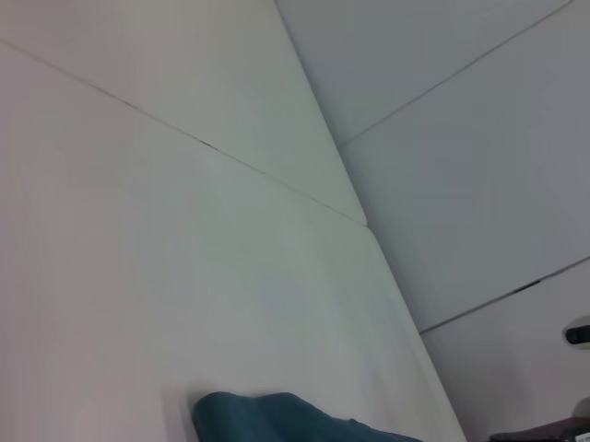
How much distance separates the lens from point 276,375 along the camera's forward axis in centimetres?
48.9

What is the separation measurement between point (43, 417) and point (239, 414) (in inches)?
5.94

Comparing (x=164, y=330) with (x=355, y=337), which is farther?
(x=355, y=337)

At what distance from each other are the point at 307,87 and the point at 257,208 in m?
0.56

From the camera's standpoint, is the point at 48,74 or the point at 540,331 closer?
the point at 48,74

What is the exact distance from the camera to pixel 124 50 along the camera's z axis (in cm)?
55.1

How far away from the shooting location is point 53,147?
0.39 m

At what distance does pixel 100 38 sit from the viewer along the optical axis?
0.52m

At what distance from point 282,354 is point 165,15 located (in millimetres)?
431

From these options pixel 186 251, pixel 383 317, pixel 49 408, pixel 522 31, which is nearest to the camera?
pixel 49 408

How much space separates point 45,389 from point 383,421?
430mm

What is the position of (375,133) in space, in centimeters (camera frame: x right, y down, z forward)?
(16.3, -17.3, 105.8)

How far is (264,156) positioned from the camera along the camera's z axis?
2.379ft

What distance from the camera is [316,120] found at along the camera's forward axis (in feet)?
3.46

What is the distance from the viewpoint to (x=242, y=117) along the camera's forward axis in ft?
2.40

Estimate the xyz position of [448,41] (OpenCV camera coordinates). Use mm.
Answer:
(285, -327, 1011)

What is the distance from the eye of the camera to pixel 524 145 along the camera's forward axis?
3.014 feet

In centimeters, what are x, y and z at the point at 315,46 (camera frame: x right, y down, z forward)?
(5.5, -36.5, 115.1)

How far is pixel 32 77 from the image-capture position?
0.41 meters

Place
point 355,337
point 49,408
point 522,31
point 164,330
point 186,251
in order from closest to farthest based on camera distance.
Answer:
1. point 49,408
2. point 164,330
3. point 186,251
4. point 355,337
5. point 522,31

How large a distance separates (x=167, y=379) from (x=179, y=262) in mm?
106

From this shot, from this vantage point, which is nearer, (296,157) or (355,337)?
(355,337)

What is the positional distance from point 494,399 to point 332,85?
644mm
